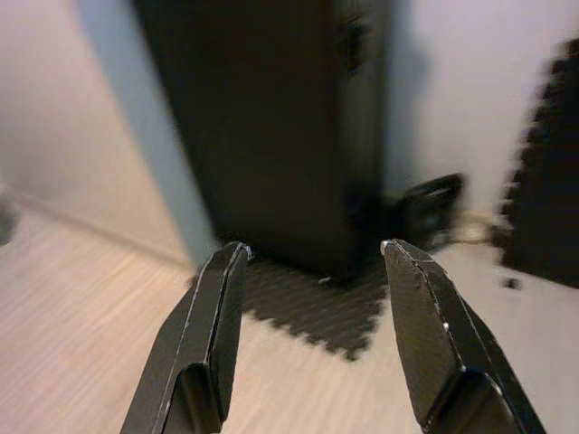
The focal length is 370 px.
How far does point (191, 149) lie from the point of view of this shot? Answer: around 87.9 cm
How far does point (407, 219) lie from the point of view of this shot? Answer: around 96.6 cm
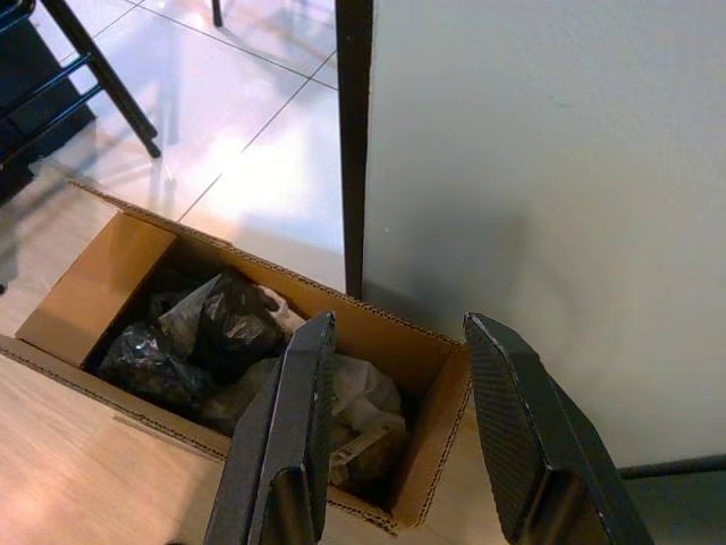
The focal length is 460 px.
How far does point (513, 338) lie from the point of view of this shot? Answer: around 9.4 cm
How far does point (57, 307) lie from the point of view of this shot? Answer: around 48.9 cm
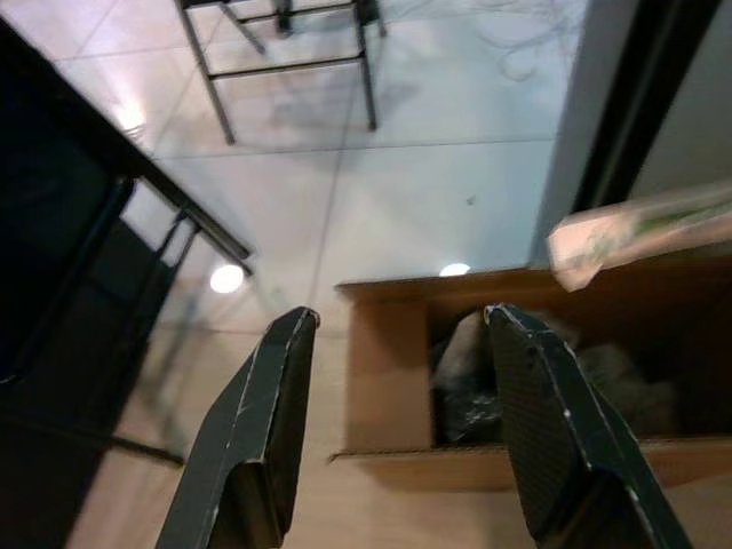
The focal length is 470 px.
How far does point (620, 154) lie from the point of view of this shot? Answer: around 41.5 cm
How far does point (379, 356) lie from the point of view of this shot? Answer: around 50.5 cm
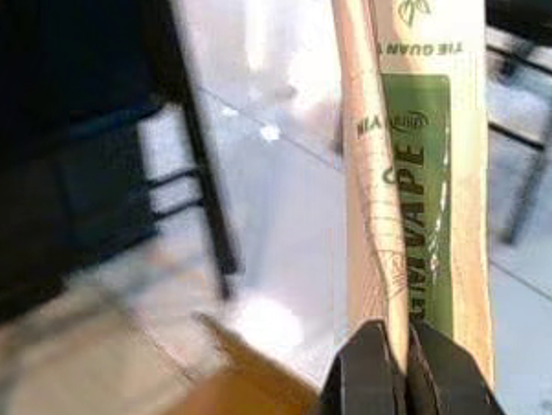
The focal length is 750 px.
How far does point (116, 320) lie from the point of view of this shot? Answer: around 110.3 cm
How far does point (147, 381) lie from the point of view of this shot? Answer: around 101.5 cm
